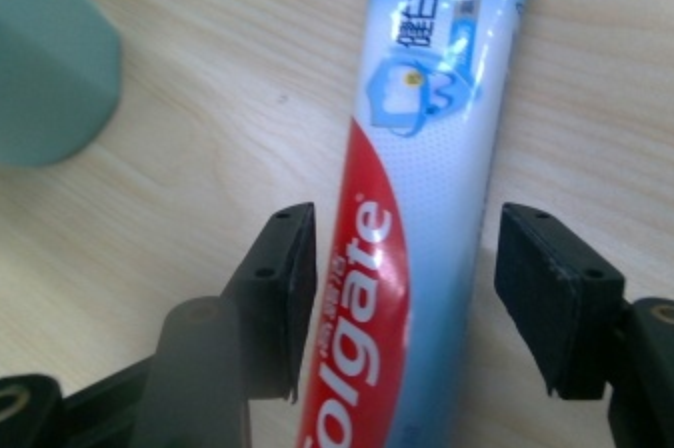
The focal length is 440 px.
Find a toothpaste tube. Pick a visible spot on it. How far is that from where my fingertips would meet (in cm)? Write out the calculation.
Where the fingertips would meet: at (403, 234), depth: about 11.2 cm
Toothpaste tube: at (445, 13), depth: about 13.1 cm
Forward = object depth - fingertip depth = 13.1 - 11.2 = 1.9 cm
Right of the fingertips: about 1.4 cm
Down from the fingertips: about -6.6 cm
Total distance = sqrt(forward^2 + right^2 + down^2) = sqrt(1.9^2 + 1.4^2 + (-6.6)^2) = 7.0 cm
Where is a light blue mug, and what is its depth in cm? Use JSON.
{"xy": [33, 41], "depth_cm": 12.9}
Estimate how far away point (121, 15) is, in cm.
17.8
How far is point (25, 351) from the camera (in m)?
0.153
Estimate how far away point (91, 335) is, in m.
0.150
